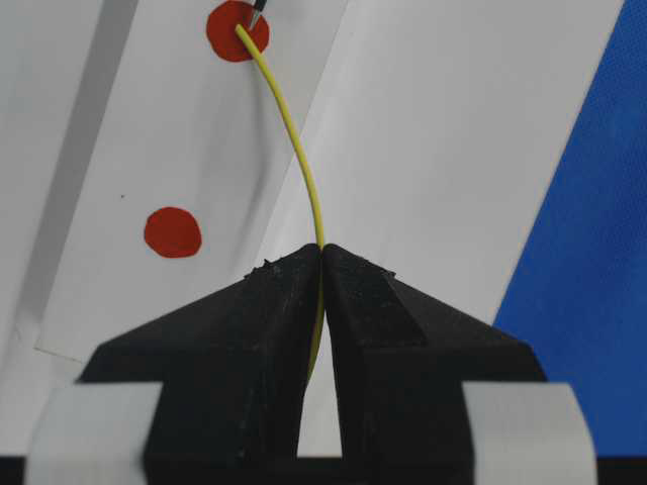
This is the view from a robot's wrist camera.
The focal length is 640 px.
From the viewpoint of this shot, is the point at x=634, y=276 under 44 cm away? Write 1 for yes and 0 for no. 1
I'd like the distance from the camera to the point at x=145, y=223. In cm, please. 18.5
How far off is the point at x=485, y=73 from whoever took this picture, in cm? 20.6
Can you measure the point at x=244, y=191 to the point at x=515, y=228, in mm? 95
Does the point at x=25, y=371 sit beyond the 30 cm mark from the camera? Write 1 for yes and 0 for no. 0
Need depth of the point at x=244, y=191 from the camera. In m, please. 0.186
